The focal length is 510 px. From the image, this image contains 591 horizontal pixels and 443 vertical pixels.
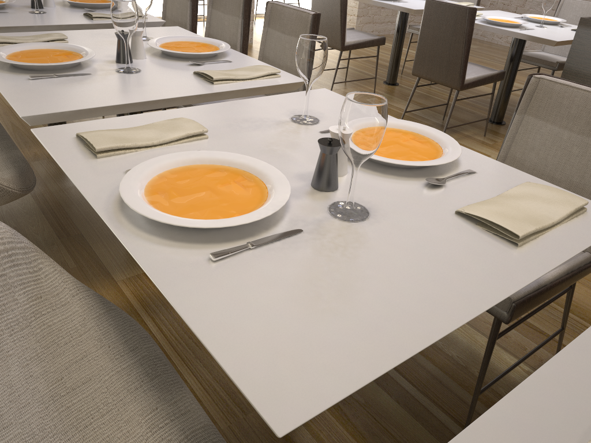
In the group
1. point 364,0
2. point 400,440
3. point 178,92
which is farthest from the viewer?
point 364,0

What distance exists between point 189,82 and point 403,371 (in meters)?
1.18

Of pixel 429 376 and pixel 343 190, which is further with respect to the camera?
pixel 429 376

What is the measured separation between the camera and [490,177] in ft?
3.95

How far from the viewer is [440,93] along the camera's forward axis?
4.70 m

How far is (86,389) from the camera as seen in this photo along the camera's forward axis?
898mm

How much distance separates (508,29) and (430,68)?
575 millimetres

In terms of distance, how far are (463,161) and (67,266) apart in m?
1.53

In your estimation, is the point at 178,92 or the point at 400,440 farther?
the point at 178,92

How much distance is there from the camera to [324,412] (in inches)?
58.9

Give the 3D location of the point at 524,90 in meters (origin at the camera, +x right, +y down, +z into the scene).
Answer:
(0.71, -0.34, 1.60)

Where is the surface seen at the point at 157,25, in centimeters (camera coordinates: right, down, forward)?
(-70, -88, 258)

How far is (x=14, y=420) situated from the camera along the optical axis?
34.1 inches

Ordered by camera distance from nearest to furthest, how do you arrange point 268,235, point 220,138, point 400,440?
point 268,235
point 220,138
point 400,440

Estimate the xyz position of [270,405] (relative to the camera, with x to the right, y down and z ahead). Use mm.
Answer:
(-29, 234, 583)

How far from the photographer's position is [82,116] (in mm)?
1401

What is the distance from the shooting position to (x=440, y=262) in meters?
0.87

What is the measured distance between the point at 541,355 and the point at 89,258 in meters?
1.74

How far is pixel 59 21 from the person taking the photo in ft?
7.71

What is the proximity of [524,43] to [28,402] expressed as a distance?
3.89 meters

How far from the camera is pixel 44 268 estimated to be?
3.51 ft

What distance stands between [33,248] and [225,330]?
1.99ft
